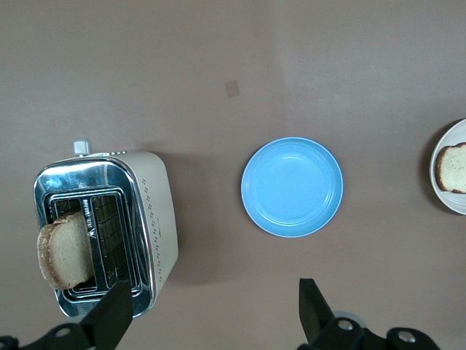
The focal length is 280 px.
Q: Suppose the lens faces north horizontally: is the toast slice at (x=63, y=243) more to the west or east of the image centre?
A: West
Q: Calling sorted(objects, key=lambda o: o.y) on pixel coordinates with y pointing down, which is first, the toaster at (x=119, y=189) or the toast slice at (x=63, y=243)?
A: The toaster
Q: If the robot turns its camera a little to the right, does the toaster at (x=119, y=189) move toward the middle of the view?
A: No
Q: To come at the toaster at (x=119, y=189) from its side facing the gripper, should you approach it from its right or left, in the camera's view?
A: Right
